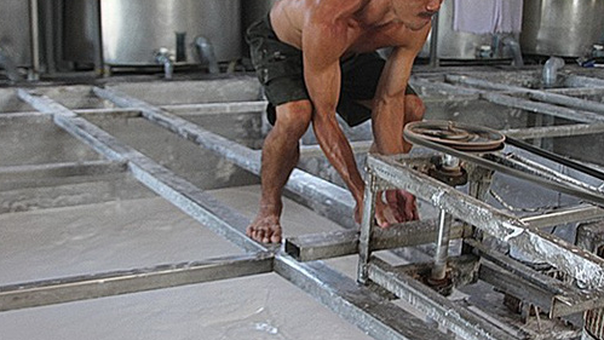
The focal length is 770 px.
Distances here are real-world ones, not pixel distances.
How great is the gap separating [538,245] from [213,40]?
4278 millimetres

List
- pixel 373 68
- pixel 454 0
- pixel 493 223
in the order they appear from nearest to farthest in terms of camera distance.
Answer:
1. pixel 493 223
2. pixel 373 68
3. pixel 454 0

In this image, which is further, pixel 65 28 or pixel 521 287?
pixel 65 28

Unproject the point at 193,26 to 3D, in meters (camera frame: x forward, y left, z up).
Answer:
(5.18, 0.72, 0.96)

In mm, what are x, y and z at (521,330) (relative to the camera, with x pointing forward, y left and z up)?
(1525, -443, -325)

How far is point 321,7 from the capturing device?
217cm

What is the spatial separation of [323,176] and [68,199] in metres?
1.84

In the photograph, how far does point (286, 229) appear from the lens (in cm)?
455

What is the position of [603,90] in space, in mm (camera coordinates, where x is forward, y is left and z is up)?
(4652, -1872, 497)

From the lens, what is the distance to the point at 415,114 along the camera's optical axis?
2.58 m

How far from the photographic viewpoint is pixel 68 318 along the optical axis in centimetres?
337

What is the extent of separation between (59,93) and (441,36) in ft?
10.2

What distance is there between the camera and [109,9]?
5000 millimetres

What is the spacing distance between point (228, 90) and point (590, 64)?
3.46 m

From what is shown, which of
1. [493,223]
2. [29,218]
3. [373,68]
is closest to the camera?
[493,223]

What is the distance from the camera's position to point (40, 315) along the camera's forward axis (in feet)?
11.2

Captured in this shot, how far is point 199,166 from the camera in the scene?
5231 millimetres

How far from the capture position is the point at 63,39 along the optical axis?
514 centimetres

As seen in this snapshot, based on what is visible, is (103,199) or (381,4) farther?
(103,199)

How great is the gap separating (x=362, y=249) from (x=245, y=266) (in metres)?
0.35

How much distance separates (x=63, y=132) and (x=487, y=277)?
3335mm

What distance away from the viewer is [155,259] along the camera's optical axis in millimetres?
4013
